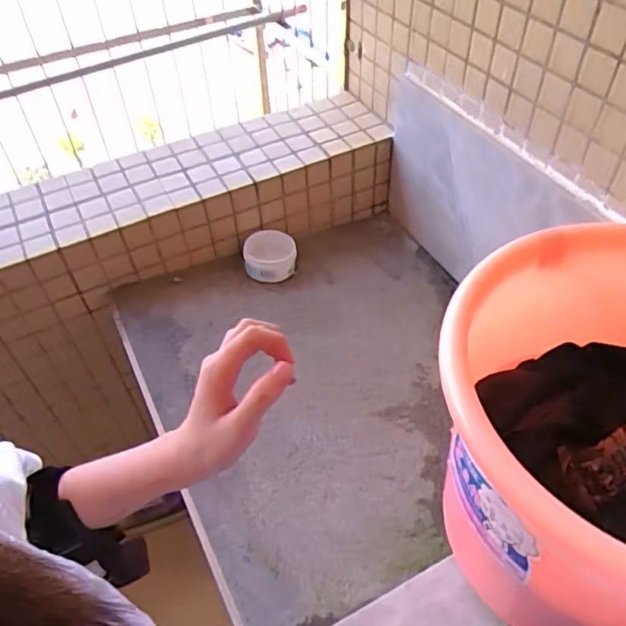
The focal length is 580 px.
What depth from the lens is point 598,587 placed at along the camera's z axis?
0.42 meters

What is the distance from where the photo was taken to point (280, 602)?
68.8cm

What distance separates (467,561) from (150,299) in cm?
70.7

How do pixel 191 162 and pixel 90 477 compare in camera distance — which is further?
pixel 191 162

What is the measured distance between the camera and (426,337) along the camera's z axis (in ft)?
3.31

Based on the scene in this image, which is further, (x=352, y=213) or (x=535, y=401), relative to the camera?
(x=352, y=213)

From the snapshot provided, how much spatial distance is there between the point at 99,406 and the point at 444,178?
846 mm

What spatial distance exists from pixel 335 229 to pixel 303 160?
17.5 centimetres

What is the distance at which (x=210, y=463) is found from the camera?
0.39 meters

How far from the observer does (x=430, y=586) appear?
0.63m

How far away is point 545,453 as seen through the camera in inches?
22.48

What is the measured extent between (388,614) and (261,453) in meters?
0.29

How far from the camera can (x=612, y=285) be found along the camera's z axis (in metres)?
0.59

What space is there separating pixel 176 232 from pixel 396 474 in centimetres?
57.5

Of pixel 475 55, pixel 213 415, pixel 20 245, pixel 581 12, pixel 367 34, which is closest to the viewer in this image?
pixel 213 415

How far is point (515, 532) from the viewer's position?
0.45 meters

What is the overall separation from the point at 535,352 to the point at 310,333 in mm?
433

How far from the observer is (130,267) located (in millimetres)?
1040

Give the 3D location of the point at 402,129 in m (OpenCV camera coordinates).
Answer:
(0.174, -0.358, 1.124)

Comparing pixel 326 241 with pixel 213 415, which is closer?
pixel 213 415

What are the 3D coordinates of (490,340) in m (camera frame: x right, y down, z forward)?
(0.194, 0.030, 0.631)

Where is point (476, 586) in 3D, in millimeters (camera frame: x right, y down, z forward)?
(177, 296, 623)

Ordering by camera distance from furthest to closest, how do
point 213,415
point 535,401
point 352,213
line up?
point 352,213 → point 535,401 → point 213,415
